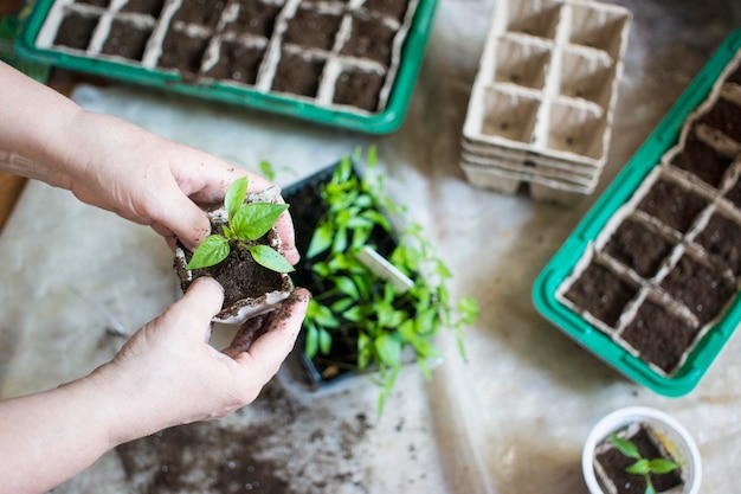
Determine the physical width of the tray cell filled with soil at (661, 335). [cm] About 5 cm
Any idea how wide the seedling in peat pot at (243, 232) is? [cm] About 7 cm
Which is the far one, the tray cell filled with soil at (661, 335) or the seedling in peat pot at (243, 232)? The tray cell filled with soil
